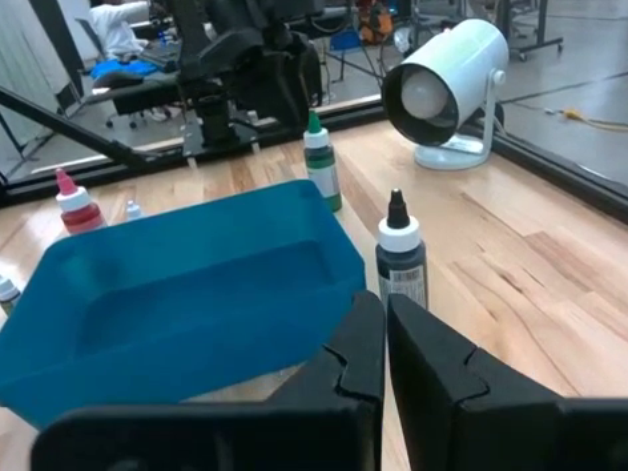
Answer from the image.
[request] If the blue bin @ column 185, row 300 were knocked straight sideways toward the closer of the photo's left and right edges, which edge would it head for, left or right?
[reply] Left
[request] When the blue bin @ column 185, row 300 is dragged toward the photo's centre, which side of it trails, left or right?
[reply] Left
